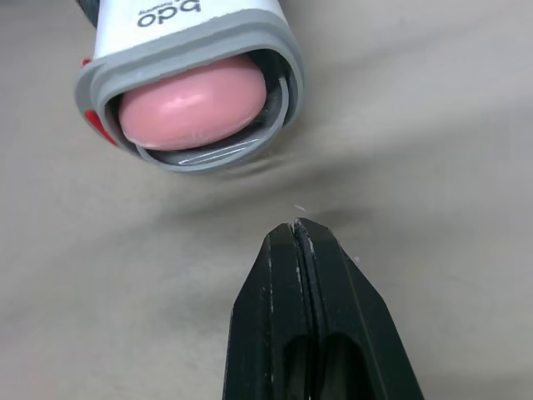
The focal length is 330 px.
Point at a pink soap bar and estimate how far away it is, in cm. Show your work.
Location: (193, 104)
Endpoints: (124, 132), (265, 85)
Size in the image = √((265 - 124)² + (132 - 85)²) = 149 px
True size ≈ 4.8 cm
Distance from the camera = focal length × true size / size in the image = 330 × 4.8 / 149 = 10.6 cm
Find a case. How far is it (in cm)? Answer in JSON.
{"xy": [187, 51], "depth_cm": 9.6}
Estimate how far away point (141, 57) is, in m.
0.09
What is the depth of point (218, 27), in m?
0.10
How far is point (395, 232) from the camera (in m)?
0.12
